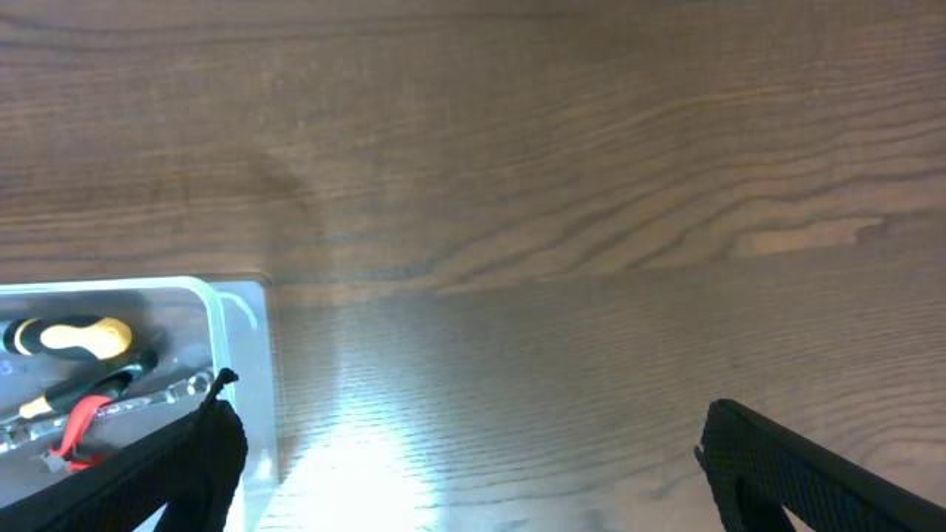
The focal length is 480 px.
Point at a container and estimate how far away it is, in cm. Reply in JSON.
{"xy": [201, 319], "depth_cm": 34.8}
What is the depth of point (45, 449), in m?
0.349
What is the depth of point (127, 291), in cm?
34.5
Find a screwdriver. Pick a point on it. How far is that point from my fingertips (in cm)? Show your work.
Where the fingertips would meet: at (467, 440), depth ≈ 9.5 cm
Screwdriver: at (83, 339), depth ≈ 31.7 cm
Forward = object depth − fingertip depth = 31.7 − 9.5 = 22.2 cm
Right of the fingertips ≈ -25.7 cm
Down from the fingertips ≈ 1.5 cm
Distance = √(forward² + right² + down²) = √(22.2² + (-25.7)² + 1.5²) = 34.0 cm
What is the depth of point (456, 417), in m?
0.359
